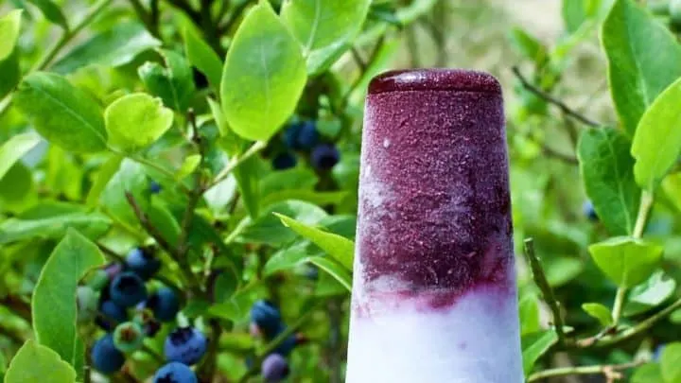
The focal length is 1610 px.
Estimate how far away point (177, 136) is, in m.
0.48
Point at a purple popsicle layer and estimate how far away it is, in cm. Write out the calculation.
Location: (433, 187)
Edges: (431, 306), (435, 70)
Apparent size = √((435 − 431)² + (306 − 70)²) = 236 px
True size ≈ 5.4 cm
Depth = focal length × true size ÷ apparent size = 1610 × 5.4 ÷ 236 = 36.8 cm
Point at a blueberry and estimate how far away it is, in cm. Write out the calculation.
Location: (185, 345)
Edges: (164, 350), (207, 341)
Apparent size = √((207 − 164)² + (350 − 341)²) = 44 px
True size ≈ 1.3 cm
Depth = focal length × true size ÷ apparent size = 1610 × 1.3 ÷ 44 = 47.6 cm
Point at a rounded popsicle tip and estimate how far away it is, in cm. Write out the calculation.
Location: (434, 81)
Edges: (369, 83), (497, 80)
Apparent size = √((497 − 369)² + (83 − 80)²) = 128 px
True size ≈ 2.9 cm
Depth = focal length × true size ÷ apparent size = 1610 × 2.9 ÷ 128 = 36.5 cm
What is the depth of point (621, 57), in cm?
46.7
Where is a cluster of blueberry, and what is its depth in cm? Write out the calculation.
Location: (305, 145)
Edges: (284, 143), (340, 153)
Apparent size = √((340 − 284)² + (153 − 143)²) = 57 px
True size ≈ 2.1 cm
Depth = focal length × true size ÷ apparent size = 1610 × 2.1 ÷ 57 = 59.3 cm
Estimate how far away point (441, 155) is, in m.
0.37
